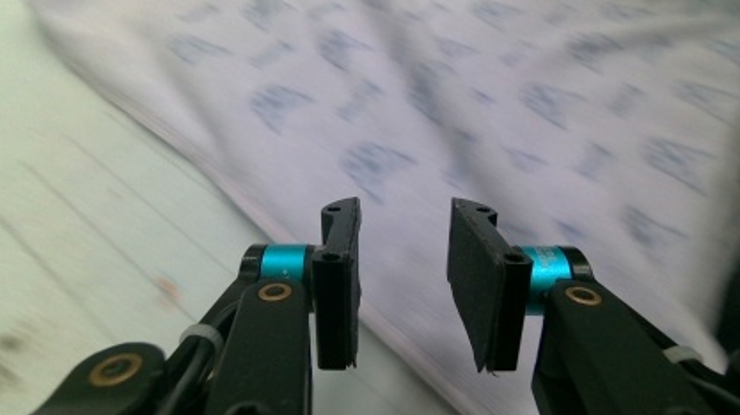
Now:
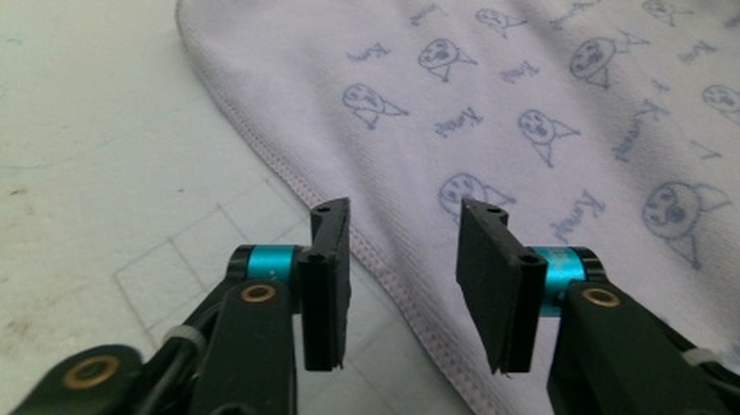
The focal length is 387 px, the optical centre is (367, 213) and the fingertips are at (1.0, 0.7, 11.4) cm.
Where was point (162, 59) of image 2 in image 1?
[19, 38]
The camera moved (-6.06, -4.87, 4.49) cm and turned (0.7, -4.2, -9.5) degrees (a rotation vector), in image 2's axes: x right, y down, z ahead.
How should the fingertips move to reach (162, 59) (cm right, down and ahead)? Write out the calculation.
In image 1: (19, 38)
Lens distortion: small
Corrected for the turn = (19, 38) rotated by (-0.7, 4.2, 9.5) degrees = (99, 4)
Disparity in x = 99 − 162 = -63 px
Pixels from centre = 99 − 367 = -268 px
Depth = (focal length × move right − pixels from centre × move ahead) ÷ disparity = (387 × (-6.06) − (-268) × 4.49) ÷ (-63) = (-2345.22 − (-1203.32)) ÷ (-63) = -1141.9 ÷ (-63) = 18.1 cm
Right of the camera ≈ -9.7 cm
Down from the camera ≈ -7.3 cm
Offset = (right, down, depth) − fingertips = (-9.7, -7.3, 18.1) − (1.0, 0.7, 11.4) = (-10.7, -8.0, 6.7) cm
Would closing now pinch that exact spot? no
